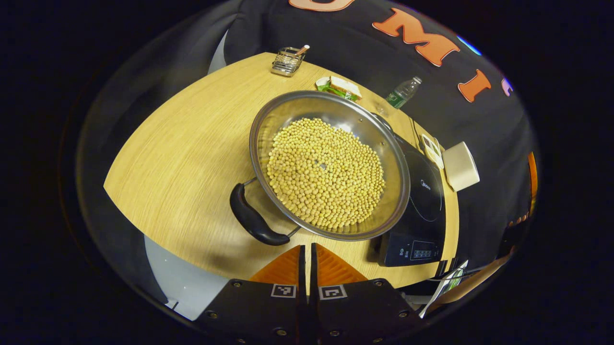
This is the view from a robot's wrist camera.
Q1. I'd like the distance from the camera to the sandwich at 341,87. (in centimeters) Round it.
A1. That's 34 centimeters.

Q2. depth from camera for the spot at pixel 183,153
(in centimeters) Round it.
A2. Roughly 18 centimeters.

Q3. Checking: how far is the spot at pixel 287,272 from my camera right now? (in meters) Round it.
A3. Depth: 0.09 meters.

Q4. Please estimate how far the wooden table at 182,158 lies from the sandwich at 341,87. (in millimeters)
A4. Estimated: 402 millimeters.

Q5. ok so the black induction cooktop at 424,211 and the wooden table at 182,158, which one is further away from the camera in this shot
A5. The black induction cooktop is the more distant one.

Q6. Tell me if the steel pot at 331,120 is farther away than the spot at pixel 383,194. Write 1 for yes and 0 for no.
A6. 1

